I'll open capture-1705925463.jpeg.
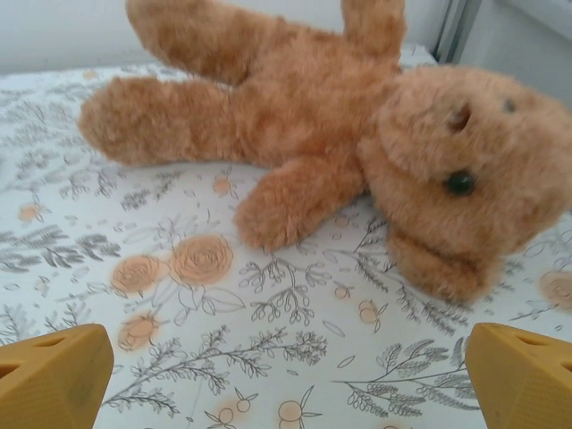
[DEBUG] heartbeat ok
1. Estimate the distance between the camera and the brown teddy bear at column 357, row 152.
Roughly 22 centimeters from the viewpoint.
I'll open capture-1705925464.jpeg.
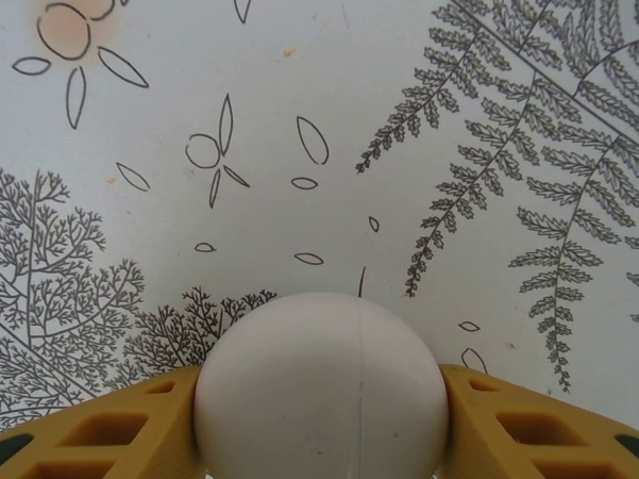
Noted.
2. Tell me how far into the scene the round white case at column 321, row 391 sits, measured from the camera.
It's about 7 centimeters away.
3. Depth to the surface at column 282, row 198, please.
8 centimeters from the camera.
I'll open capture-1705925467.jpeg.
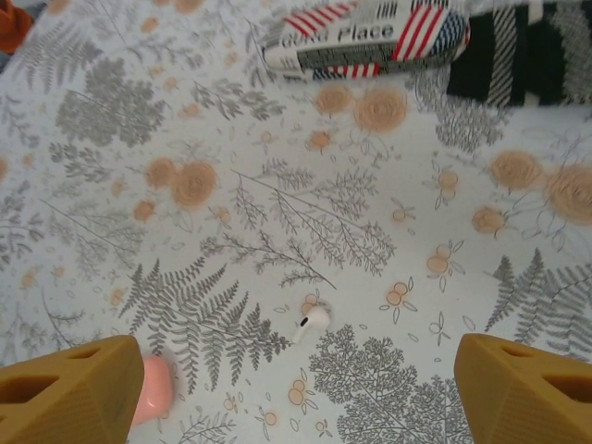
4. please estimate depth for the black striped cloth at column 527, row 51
The black striped cloth at column 527, row 51 sits about 25 centimeters away.
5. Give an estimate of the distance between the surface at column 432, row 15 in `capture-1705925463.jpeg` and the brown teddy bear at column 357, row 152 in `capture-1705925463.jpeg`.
36 centimeters
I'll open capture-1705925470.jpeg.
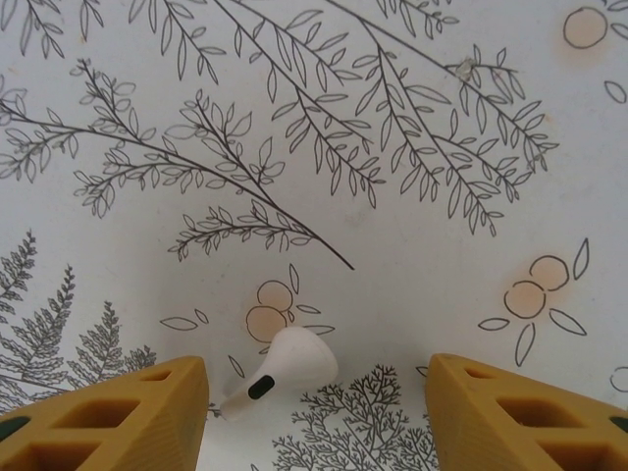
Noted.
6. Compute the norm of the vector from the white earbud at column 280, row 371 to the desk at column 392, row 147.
Just about 6 centimeters.
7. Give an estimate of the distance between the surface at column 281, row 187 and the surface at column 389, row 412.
The distance is about 6 centimeters.
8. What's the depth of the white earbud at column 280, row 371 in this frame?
Roughly 9 centimeters.
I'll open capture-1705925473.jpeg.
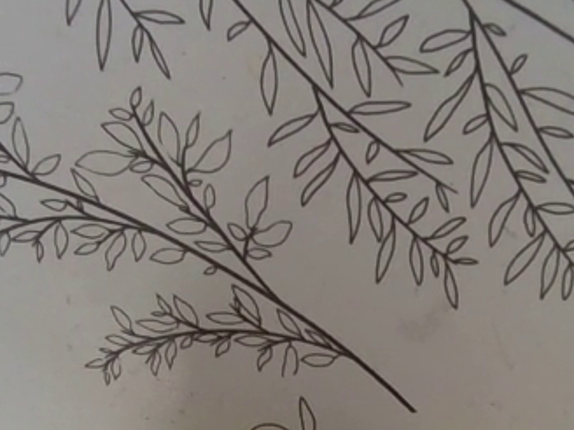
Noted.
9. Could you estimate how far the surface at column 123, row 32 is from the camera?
Somewhere near 9 centimeters.
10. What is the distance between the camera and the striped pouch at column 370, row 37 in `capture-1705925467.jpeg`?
I'd say 27 centimeters.
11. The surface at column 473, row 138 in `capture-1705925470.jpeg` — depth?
Maybe 8 centimeters.
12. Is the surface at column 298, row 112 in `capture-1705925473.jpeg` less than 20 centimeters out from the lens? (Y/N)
Y.
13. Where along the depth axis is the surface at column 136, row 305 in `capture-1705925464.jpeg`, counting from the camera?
9 centimeters or so.
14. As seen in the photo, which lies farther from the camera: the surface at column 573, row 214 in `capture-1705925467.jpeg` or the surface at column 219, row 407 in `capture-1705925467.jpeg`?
I'd go with the surface at column 219, row 407 in `capture-1705925467.jpeg`.
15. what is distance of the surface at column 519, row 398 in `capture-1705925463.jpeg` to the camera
I'd estimate 7 centimeters.
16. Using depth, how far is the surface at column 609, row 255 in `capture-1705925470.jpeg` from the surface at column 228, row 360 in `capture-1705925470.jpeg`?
Best guess: 9 centimeters.
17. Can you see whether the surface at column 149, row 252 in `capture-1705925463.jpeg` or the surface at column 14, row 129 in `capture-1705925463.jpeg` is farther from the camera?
It's the surface at column 14, row 129 in `capture-1705925463.jpeg`.
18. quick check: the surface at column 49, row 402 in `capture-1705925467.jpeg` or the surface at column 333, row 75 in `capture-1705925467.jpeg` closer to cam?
It looks like the surface at column 49, row 402 in `capture-1705925467.jpeg` is nearer.
